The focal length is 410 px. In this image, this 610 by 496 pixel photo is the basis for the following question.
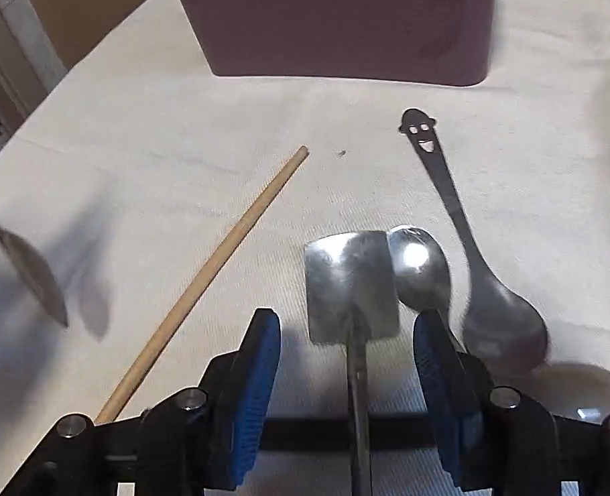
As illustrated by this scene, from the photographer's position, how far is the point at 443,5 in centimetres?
15.4

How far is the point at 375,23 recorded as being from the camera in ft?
0.575

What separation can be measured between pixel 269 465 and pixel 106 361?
79mm

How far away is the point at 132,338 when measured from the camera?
153 mm

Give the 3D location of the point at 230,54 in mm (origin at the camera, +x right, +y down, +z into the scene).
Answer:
(-46, -113, 224)

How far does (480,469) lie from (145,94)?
0.279 m

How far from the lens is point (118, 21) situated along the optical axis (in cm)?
49.2

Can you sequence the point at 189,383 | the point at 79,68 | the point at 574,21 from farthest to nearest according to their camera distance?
1. the point at 79,68
2. the point at 574,21
3. the point at 189,383

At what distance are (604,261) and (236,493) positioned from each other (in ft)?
0.485

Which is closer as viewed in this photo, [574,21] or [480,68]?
[480,68]

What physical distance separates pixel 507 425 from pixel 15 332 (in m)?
0.211

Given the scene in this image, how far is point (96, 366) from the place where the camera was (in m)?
0.149

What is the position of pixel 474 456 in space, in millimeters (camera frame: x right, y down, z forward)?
(32, 42, 68)

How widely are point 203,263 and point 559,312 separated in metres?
0.134

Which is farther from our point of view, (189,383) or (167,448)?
(189,383)

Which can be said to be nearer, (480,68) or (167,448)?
(167,448)

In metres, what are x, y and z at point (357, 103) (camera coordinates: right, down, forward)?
(0.026, -0.073, 0.198)

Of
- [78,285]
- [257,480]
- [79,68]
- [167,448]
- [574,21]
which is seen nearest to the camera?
[167,448]

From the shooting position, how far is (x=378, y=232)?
146 millimetres

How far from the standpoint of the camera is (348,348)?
0.413ft

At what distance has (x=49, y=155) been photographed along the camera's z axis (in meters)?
0.248

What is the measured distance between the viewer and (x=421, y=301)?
0.440ft

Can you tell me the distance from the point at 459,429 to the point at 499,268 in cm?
7.6
